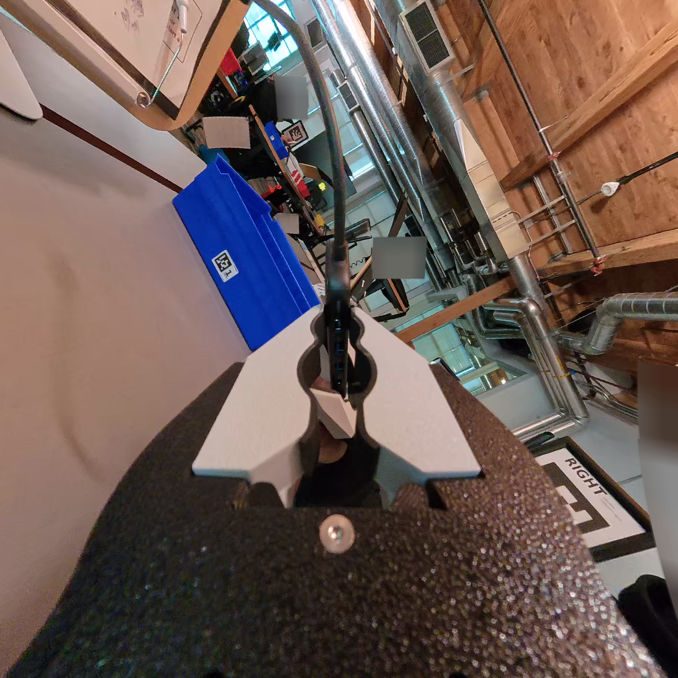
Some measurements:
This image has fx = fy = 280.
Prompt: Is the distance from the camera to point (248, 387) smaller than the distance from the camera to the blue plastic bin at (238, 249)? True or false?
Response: true

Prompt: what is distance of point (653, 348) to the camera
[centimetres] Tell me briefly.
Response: The range from the camera to point (653, 348) is 291.0cm.

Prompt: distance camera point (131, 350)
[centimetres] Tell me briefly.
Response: Point (131, 350) has a depth from the camera of 24.5cm.

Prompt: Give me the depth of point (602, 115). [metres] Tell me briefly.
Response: Point (602, 115) has a depth from the camera of 2.339m.

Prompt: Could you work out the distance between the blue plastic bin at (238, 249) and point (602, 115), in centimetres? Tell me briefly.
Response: The blue plastic bin at (238, 249) and point (602, 115) are 345.8cm apart.

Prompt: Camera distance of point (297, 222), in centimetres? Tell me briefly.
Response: The depth of point (297, 222) is 424.6cm.

